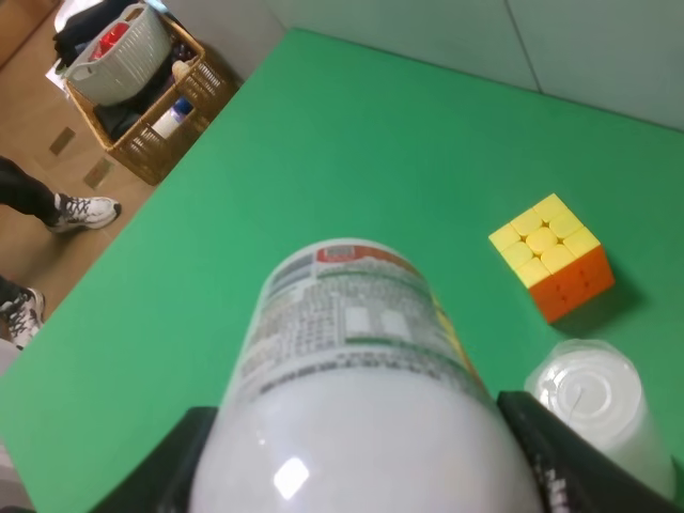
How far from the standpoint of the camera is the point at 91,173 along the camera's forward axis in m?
2.09

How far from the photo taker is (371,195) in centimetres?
59.0

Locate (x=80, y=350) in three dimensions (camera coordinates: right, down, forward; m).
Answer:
(-0.275, 0.096, 0.686)

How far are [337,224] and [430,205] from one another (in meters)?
0.09

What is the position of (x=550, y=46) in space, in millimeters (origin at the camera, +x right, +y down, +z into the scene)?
(153, -156, 485)

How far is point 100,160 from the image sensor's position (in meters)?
2.10

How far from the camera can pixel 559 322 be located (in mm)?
446

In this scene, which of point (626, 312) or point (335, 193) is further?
point (335, 193)

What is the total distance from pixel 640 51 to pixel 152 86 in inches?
36.70

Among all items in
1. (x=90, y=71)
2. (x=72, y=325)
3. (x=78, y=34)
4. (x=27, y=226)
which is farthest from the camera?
(x=27, y=226)

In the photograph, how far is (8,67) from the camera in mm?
2802

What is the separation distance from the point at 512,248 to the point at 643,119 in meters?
0.16

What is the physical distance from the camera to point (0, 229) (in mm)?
2273

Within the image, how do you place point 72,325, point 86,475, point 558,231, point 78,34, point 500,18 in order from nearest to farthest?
point 558,231, point 500,18, point 86,475, point 72,325, point 78,34

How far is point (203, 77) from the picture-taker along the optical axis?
3.454 ft

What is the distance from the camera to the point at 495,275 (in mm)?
489

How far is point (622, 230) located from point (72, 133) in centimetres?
216.9

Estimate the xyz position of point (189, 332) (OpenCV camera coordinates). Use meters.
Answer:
(-0.146, 0.071, 0.618)

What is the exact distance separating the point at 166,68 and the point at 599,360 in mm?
1066

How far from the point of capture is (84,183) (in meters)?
2.08

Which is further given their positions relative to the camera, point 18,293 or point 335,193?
point 18,293

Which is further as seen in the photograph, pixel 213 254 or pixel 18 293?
pixel 18 293

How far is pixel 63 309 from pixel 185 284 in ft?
0.59
